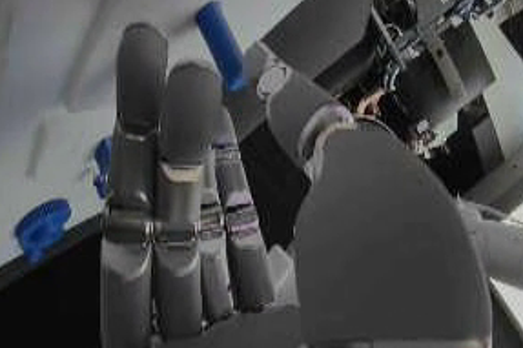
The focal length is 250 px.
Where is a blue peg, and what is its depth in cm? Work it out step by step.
Position in the image: (221, 46)
Edges: (204, 6), (241, 87)
Span in pixels = sqrt((241 - 204)^2 + (87 - 6)^2) = 89 px
Physical span: about 4.5 cm
Distance from the camera = focal length * physical span / span in pixels = 250 * 4.5 / 89 = 12.6 cm
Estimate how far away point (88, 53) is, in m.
0.09
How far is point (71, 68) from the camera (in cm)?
9.2
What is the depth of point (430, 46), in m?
0.97
